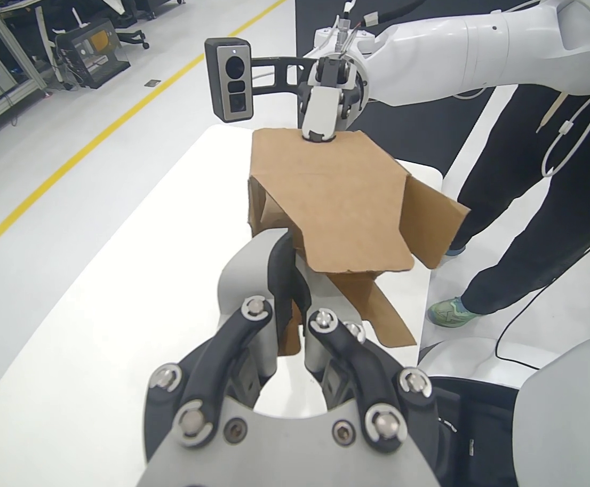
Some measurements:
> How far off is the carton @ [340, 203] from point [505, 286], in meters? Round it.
Roughly 0.97 m.
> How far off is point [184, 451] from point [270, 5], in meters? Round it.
Roughly 4.67 m.
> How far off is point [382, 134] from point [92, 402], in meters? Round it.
Roughly 1.28 m.
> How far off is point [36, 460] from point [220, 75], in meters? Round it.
Roughly 0.54 m.
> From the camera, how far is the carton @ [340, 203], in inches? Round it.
Roughly 5 in.
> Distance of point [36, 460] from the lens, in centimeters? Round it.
Roughly 29 cm.
